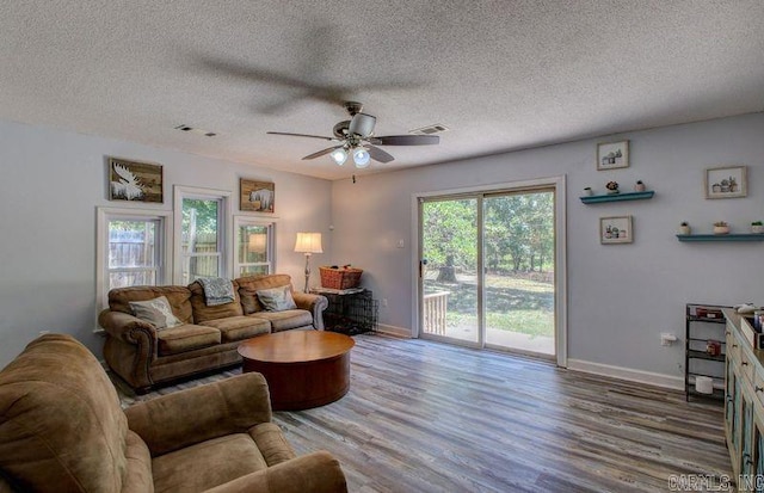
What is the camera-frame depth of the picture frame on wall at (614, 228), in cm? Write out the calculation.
Opposite edges: (599, 230), (633, 230)
Physical size across the line of sight ≈ 34.4 cm
Size in pixels = 633 − 599 = 34 px
Focal length ≈ 380 px
Distance = focal length × physical size / size in pixels = 380 × 34.4 / 34 = 384.5 cm
